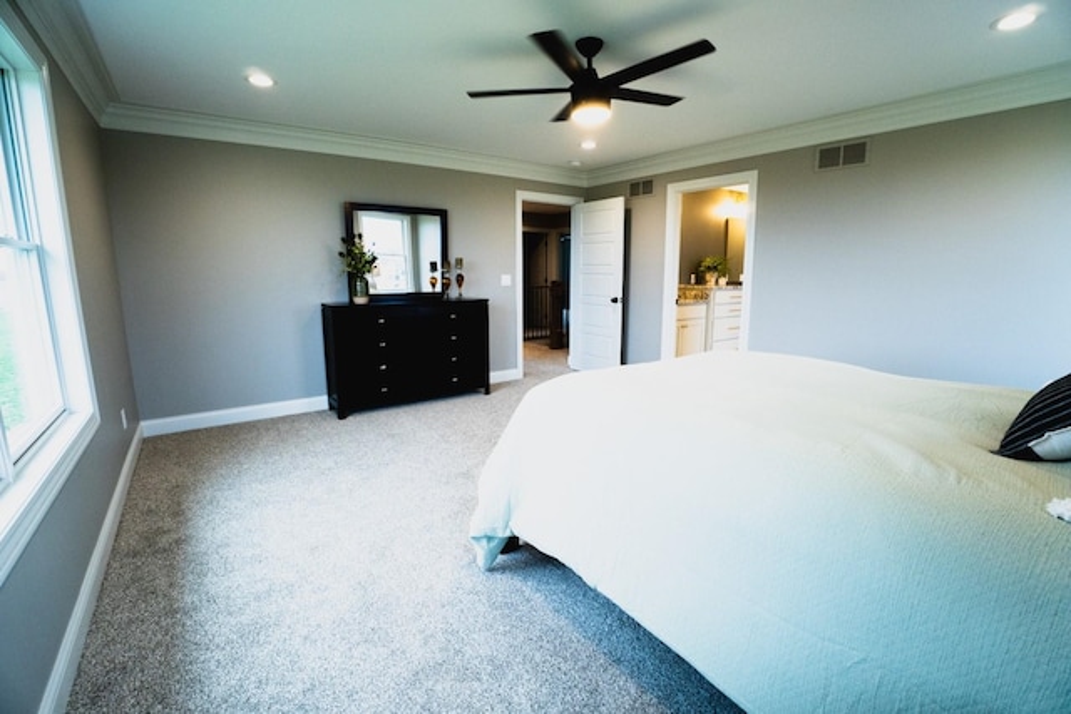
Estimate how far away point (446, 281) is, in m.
4.797
